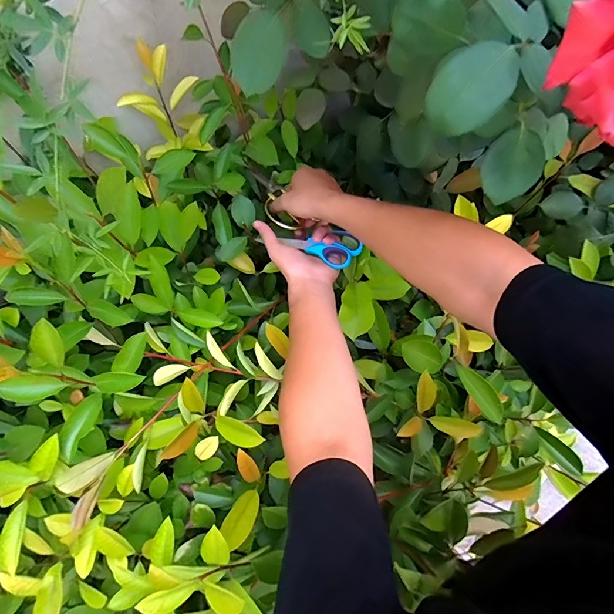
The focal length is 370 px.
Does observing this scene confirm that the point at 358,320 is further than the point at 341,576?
Yes

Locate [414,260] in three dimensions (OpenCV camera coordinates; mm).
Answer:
(112, -48, 390)

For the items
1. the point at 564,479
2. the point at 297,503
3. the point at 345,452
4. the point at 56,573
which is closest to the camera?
the point at 297,503

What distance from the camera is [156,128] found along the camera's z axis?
67.3 cm

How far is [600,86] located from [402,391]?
40.7 centimetres

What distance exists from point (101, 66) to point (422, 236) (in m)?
0.57

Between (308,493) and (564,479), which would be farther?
(564,479)

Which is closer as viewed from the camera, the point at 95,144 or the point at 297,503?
the point at 297,503

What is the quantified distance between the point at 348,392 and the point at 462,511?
187 mm

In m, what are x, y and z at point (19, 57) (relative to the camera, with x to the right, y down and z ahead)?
(-0.328, -0.284, 0.425)

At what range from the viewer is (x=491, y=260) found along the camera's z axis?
1.076ft

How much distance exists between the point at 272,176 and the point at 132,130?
0.840 feet

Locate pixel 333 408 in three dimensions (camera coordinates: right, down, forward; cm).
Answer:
(2.6, 9.9, 36.4)

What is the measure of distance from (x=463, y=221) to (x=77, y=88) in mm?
622

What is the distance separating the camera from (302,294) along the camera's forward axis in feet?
1.63

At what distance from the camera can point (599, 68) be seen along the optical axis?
0.543ft

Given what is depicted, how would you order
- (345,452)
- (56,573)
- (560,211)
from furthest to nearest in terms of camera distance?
(560,211) → (56,573) → (345,452)

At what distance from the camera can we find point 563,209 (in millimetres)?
542

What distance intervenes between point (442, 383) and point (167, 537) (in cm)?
41.7

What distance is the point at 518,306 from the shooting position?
0.968ft

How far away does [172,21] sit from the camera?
0.59m

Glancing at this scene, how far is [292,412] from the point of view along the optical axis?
37.1cm

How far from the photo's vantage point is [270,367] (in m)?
0.51
